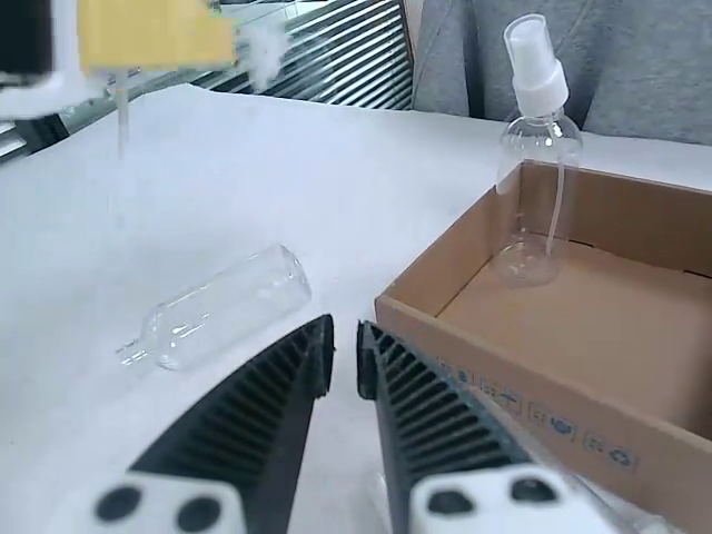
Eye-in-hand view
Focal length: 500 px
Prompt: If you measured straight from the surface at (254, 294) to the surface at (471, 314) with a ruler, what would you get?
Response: Roughly 13.9 cm

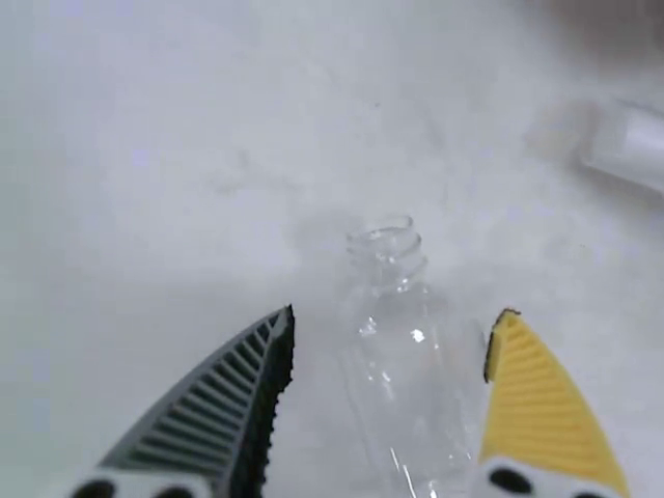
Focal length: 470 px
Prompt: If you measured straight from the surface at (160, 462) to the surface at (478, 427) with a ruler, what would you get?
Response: Roughly 12.7 cm

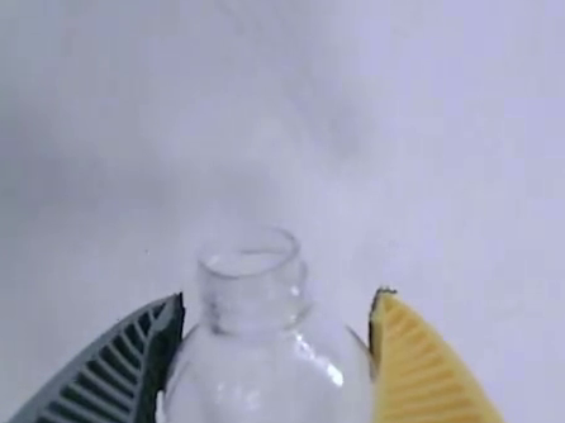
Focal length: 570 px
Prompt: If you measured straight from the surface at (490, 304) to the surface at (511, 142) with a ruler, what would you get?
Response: Roughly 5.1 cm

